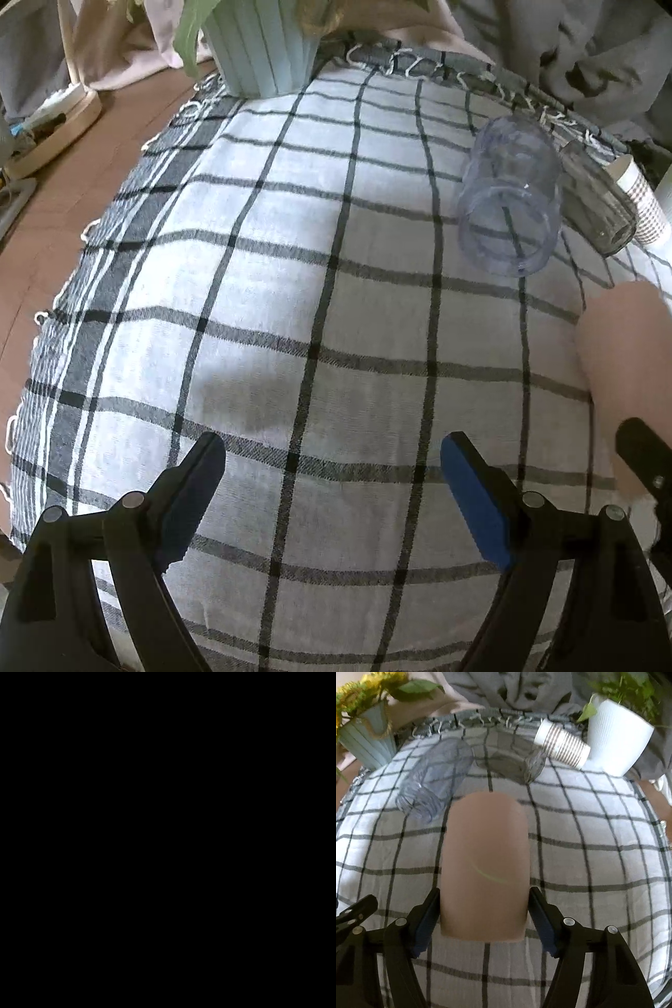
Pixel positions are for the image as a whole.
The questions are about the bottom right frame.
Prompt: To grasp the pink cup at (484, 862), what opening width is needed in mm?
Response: Close to 61 millimeters.

